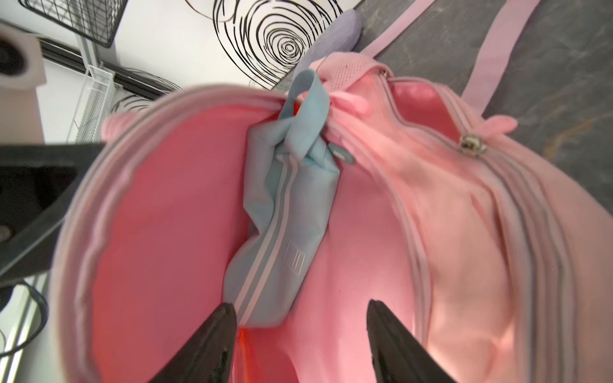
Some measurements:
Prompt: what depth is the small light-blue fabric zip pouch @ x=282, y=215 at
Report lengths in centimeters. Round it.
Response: 18 centimeters

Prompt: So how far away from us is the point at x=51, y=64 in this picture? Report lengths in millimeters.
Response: 581 millimeters

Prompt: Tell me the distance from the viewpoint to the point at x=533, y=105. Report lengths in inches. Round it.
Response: 7 inches

